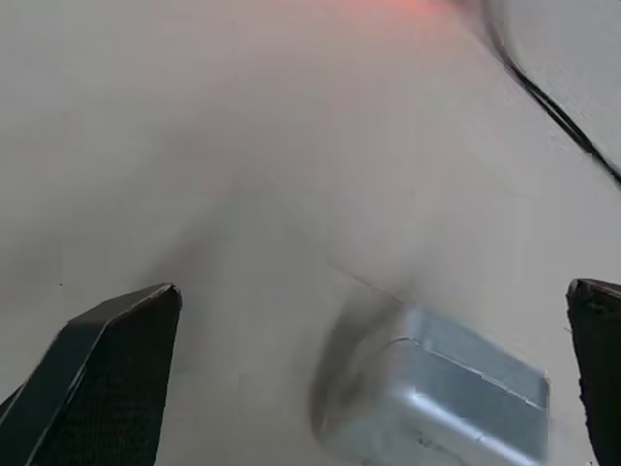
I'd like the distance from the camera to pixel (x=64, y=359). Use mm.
67 mm.
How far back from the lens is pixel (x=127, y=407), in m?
0.074 m.
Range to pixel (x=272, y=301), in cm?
15.0 cm.
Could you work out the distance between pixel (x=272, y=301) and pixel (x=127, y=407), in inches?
3.1 in.
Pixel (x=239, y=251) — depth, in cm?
15.5 cm.
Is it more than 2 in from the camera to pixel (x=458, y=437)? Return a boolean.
True
